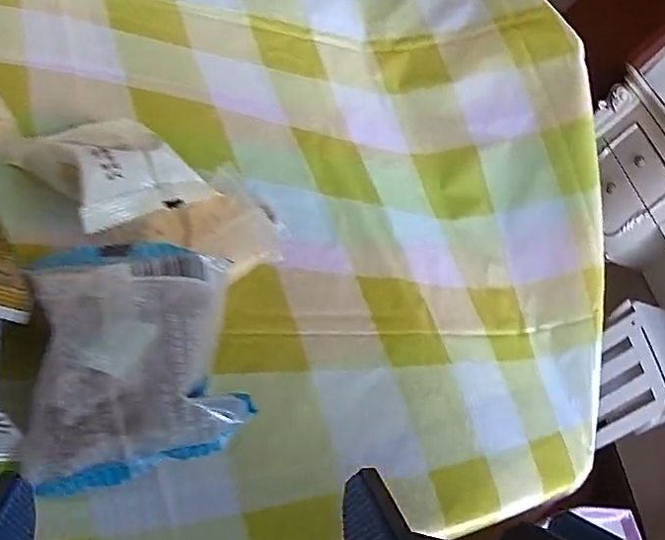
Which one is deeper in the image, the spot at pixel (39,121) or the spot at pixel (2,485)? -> The spot at pixel (39,121) is more distant.
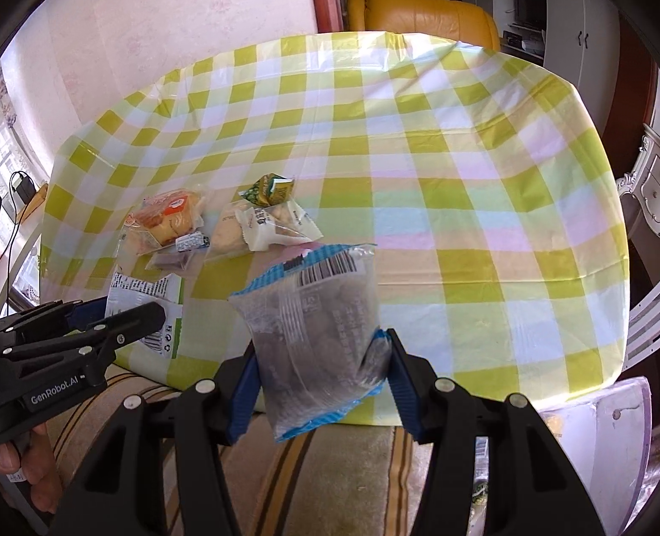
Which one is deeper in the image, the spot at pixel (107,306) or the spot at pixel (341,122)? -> The spot at pixel (341,122) is more distant.
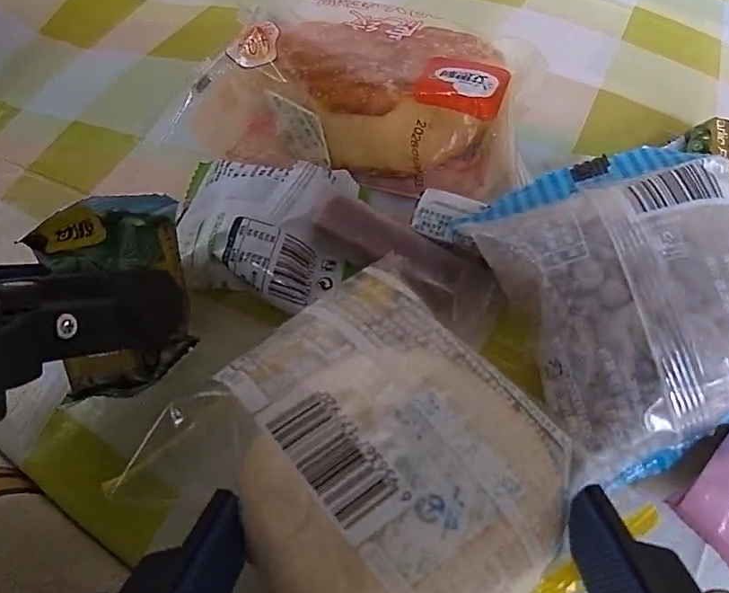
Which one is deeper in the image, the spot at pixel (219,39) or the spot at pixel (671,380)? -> The spot at pixel (219,39) is more distant.
